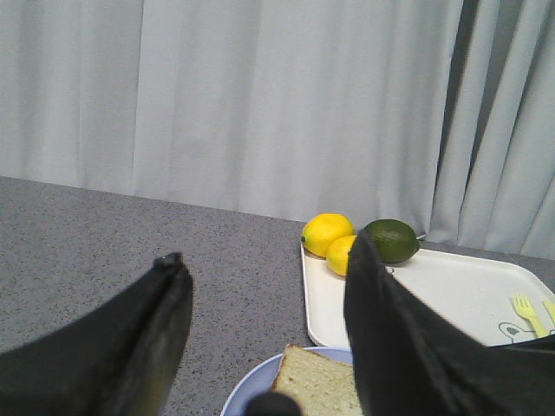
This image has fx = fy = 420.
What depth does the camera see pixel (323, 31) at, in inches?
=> 25.9 in
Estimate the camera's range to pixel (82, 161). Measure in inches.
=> 28.7 in
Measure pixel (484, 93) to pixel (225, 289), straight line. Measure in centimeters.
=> 50.4 cm
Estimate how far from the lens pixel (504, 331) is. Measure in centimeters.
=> 55.0 cm
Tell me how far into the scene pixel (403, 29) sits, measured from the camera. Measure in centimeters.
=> 65.0 cm
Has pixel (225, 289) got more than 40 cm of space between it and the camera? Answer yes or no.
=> yes
